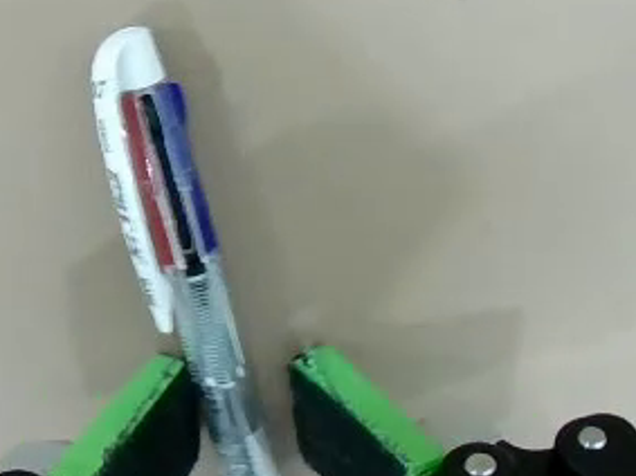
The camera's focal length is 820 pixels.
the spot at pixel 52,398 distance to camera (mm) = 152
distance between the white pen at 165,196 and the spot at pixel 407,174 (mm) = 42
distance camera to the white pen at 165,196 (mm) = 126
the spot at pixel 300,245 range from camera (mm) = 142
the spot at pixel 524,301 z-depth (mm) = 153
